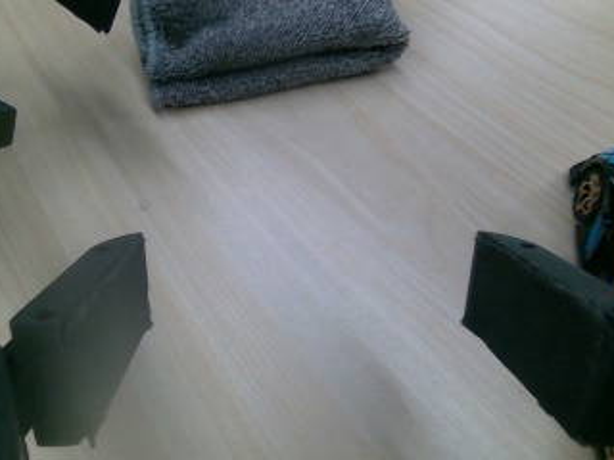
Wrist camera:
Query: Range to the spot at x=185, y=413? Round it. Spell it out.
Result: fifteen centimetres
Query: Which one is more in the foreground, the spot at x=43, y=399 or the spot at x=271, y=112?
Result: the spot at x=43, y=399
Query: what depth is the spot at x=471, y=340 at
Round it. Spell it out.
Result: sixteen centimetres
